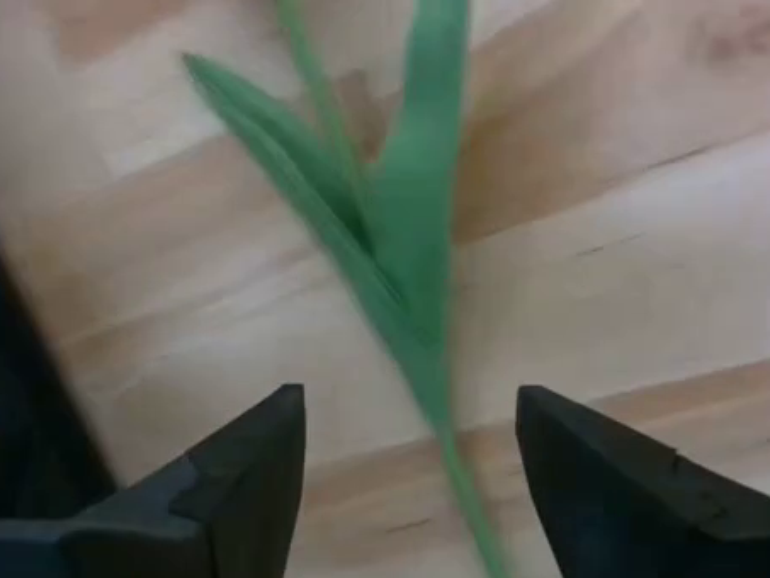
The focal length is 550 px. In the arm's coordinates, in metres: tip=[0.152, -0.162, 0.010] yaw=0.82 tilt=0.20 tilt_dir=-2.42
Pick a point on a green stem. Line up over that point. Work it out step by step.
Green stem: pixel (401, 238)
Spot straight below the gripper: (424, 365)
Error right in the picture ≈ -0.006 m
Error up in the picture ≈ 0.029 m
Picture right, in the arm's axes = (cos(yaw), sin(yaw)) = (cos(0.82), sin(0.82)) = (0.682, 0.731)
Picture up, in the arm's axes = (-sin(yaw), cos(yaw)) = (-0.731, 0.682)
Move = error right × picture right + error up × picture up = -0.006 × (0.682, 0.731) + 0.029 × (-0.731, 0.682) = (-0.025, 0.015) m
Goal = tip + move = (0.152, -0.162) + (-0.025, 0.015) = (0.127, -0.147) m
Distance to move = √((-0.025)² + 0.015²) = 0.029 m
Lined up already (within 0.02 m)? 0.029 ≥ 0.02, so no
